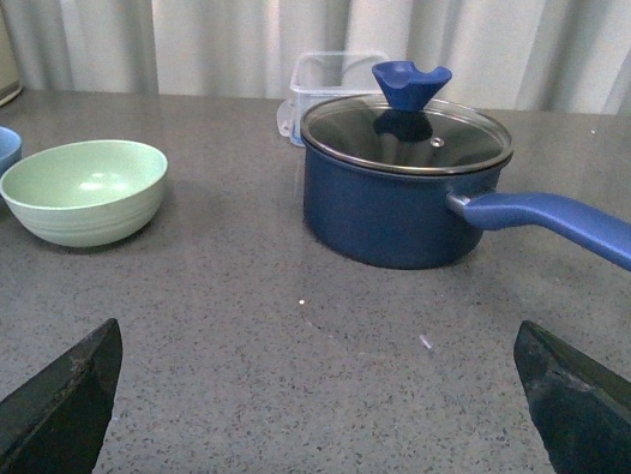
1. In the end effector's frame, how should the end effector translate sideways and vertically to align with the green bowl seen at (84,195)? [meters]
You'd move 0.189 meters left and 0.136 meters down.
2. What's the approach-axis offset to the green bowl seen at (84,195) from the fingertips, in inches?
Around 13.3 inches to go.
